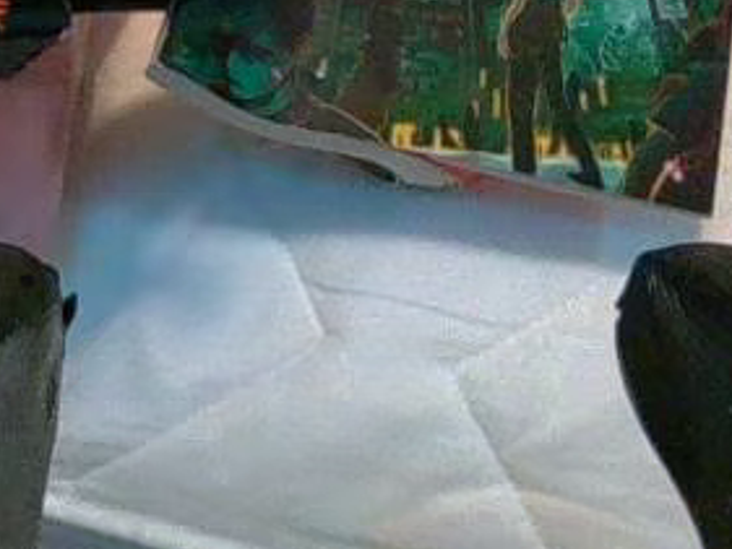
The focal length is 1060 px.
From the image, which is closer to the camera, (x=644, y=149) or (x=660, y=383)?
(x=660, y=383)

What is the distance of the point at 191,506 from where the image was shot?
11.16 inches

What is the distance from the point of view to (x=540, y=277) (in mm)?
270

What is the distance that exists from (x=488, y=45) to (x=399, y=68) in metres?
0.024

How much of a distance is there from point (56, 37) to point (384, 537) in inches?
5.73

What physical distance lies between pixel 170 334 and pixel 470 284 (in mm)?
80

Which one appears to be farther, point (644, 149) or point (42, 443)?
point (644, 149)

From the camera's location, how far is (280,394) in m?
0.276

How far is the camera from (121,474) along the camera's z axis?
28.7cm

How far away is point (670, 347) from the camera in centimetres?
9.8

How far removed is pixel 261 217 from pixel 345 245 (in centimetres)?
2.5

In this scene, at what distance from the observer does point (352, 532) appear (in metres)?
0.275

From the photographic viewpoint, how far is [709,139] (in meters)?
0.264

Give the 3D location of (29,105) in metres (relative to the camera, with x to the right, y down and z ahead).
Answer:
(-0.094, -0.047, 0.288)

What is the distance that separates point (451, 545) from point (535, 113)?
108mm

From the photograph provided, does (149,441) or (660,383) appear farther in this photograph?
(149,441)

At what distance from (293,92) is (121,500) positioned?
12.0cm

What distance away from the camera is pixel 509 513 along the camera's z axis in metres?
0.265

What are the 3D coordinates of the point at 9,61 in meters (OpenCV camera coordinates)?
(-0.077, -0.046, 0.221)

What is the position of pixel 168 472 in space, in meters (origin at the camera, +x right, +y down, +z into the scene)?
(-0.053, 0.052, 0.284)

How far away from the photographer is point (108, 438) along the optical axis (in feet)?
0.940
